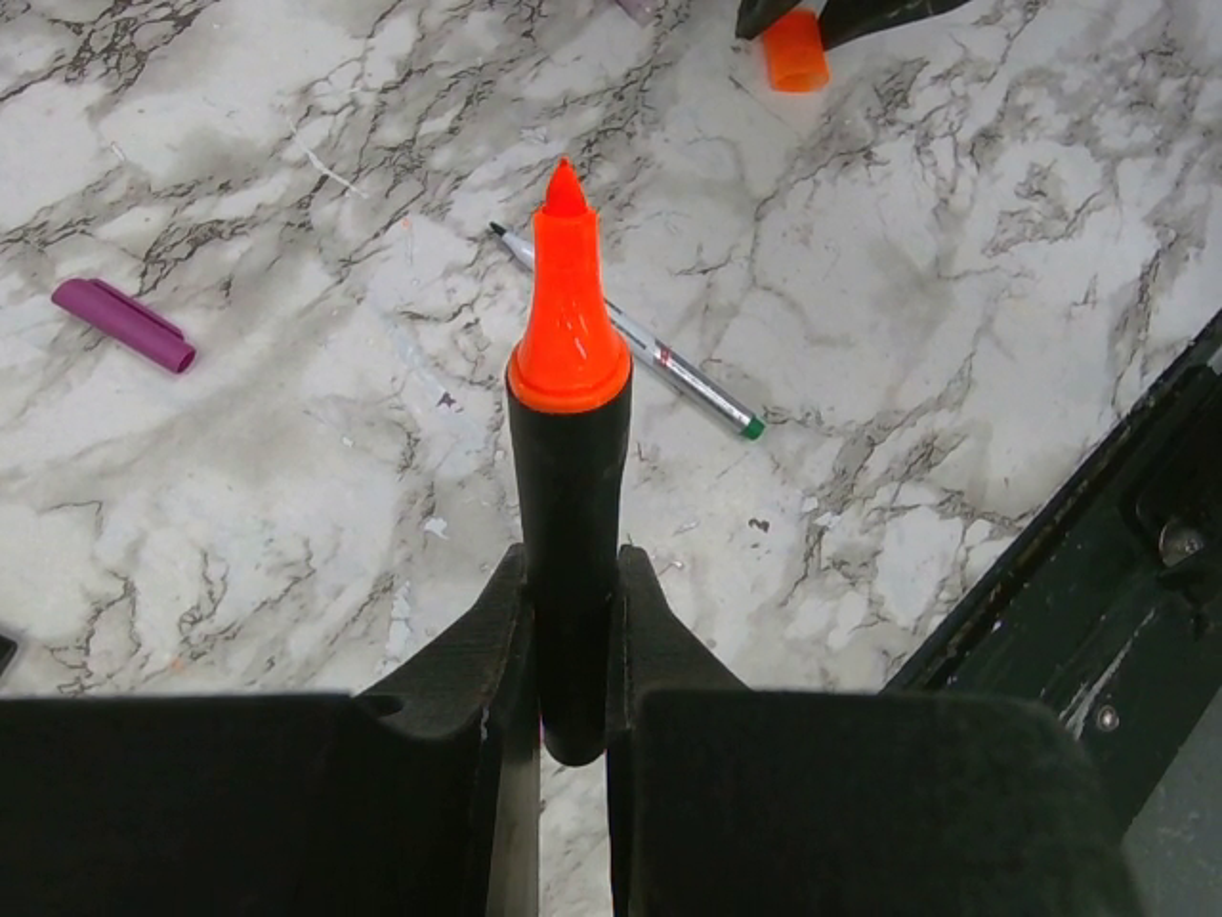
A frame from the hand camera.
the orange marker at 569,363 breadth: 0.015 m
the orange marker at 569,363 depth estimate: 0.092 m
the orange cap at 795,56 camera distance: 0.331 m
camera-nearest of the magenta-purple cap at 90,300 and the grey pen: the magenta-purple cap
